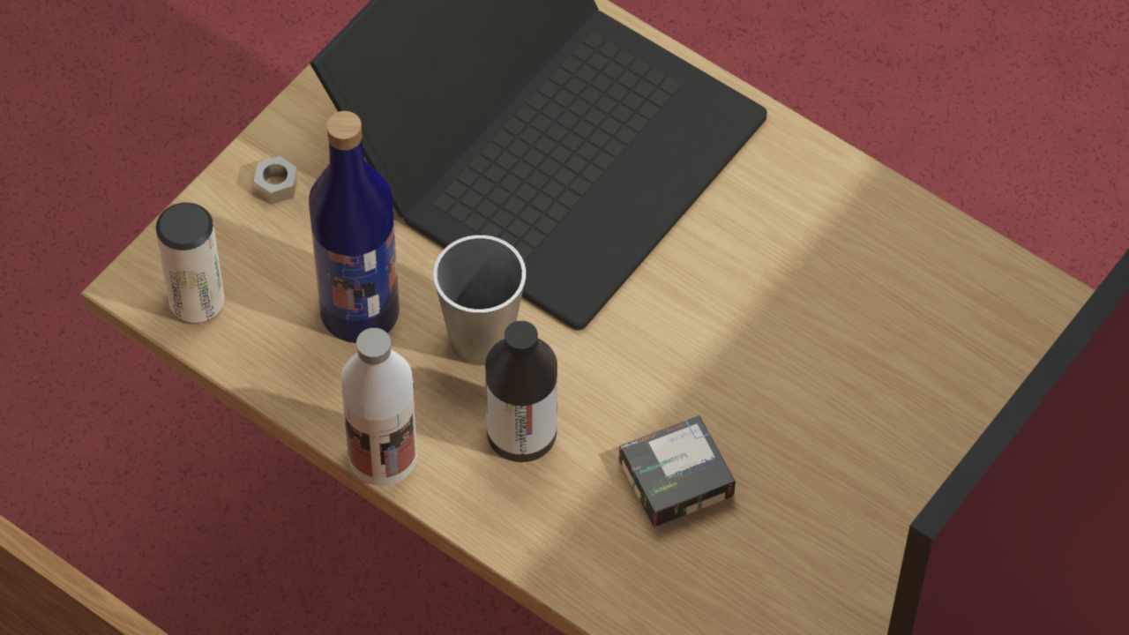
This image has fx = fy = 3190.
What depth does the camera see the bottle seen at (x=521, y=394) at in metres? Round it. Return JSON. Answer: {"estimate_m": 2.9}
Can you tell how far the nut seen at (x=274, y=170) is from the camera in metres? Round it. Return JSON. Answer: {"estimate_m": 3.1}
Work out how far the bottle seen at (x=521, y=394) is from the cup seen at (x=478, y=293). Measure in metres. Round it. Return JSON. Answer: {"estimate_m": 0.2}
